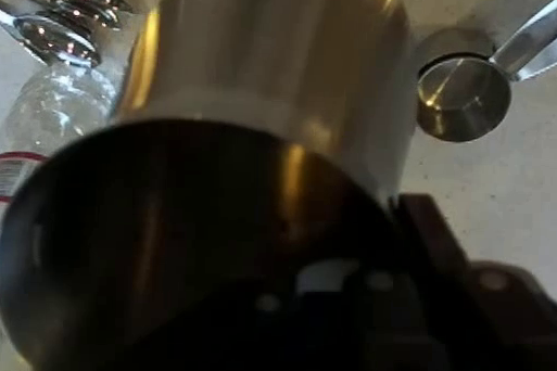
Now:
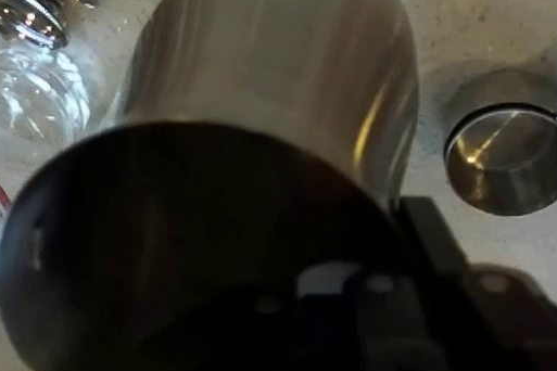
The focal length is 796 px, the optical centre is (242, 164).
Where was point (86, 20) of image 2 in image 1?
[113, 40]
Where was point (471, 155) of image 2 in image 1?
[429, 99]
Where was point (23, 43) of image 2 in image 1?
[64, 67]
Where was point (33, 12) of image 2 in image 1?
[72, 42]
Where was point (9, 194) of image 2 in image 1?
hidden
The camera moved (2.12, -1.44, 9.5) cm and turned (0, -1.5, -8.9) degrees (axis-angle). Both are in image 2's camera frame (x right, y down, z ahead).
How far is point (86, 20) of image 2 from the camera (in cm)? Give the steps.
In image 1: (113, 40)
Lens distortion: small
With the camera's turn undone = (113, 40) rotated by (0, 1.5, 8.9) degrees = (155, 24)
Disparity in x = 155 - 86 = 69 px
Pixels from centre = 155 - 242 = -87 px
Depth = (focal length * move right - pixels from centre * move ahead) / disparity = (796 * 2.12 - (-87) * 9.5) / 69 = (1687.52 - (-826.5)) / 69 = 2514.02 / 69 = 36.4 cm
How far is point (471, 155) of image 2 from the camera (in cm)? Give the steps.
In image 1: (429, 99)
Lens distortion: small
With the camera's turn undone = (429, 99) rotated by (0, 1.5, 8.9) degrees = (459, 130)
Disparity in y = 130 - 155 = -25 px
Pixels from centre = 130 - 164 = -34 px
Depth = (focal length * move down - pixels from centre * move ahead) / disparity = (796 * (-1.44) - (-34) * 9.5) / (-25) = (-1146.24 - (-323)) / (-25) = -823.24 / (-25) = 32.9 cm
